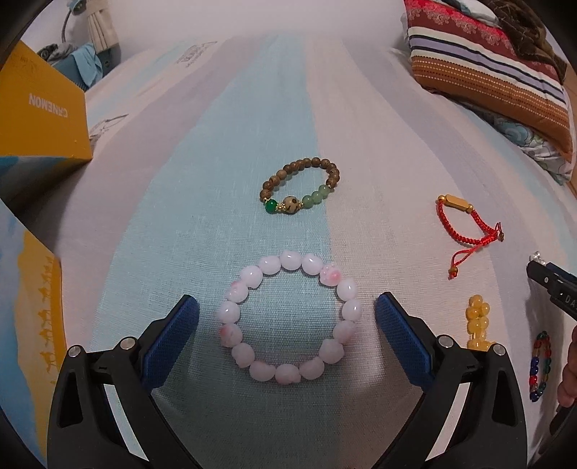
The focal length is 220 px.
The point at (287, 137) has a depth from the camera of 20.6 cm.
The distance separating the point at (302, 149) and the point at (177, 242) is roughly 13.5 cm.
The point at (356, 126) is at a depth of 23.1 cm.
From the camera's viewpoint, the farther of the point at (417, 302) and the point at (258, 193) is the point at (258, 193).
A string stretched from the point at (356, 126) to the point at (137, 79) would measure 66.4 cm.
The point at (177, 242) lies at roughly 13.2 cm from the camera.
